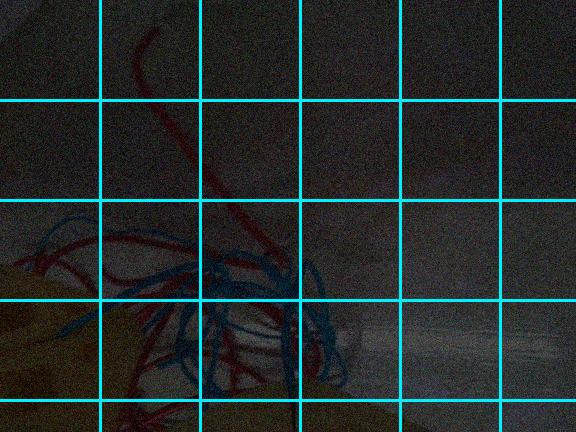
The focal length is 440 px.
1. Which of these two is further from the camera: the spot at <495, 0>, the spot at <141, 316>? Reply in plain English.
It would be the spot at <141, 316>.
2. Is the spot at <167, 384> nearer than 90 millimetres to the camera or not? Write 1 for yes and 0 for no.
0
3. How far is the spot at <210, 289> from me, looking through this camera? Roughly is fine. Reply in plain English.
Estimated at 183 millimetres.
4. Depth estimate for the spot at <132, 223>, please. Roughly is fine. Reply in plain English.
That's 200 millimetres.
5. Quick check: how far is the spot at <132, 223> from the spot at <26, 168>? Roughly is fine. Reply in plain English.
Just about 70 millimetres.
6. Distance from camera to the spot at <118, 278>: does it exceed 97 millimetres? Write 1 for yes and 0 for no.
1
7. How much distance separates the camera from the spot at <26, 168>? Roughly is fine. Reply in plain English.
The depth is 220 millimetres.
